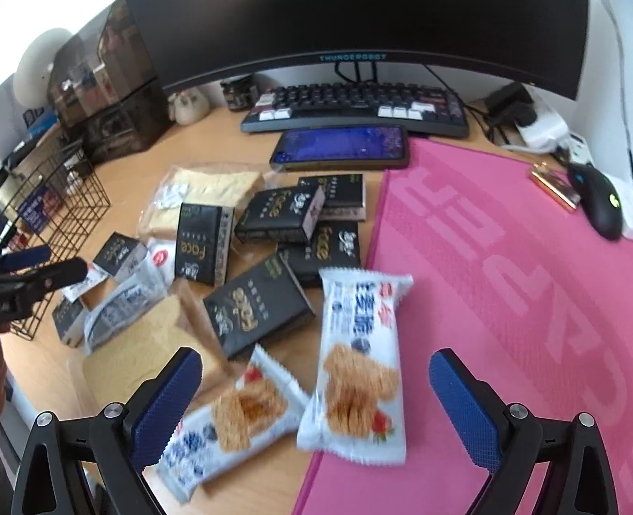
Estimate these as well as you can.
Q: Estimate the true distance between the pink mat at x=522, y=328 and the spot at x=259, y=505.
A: 0.209 metres
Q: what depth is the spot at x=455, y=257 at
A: 0.201 metres
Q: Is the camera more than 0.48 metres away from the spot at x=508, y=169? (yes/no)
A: no
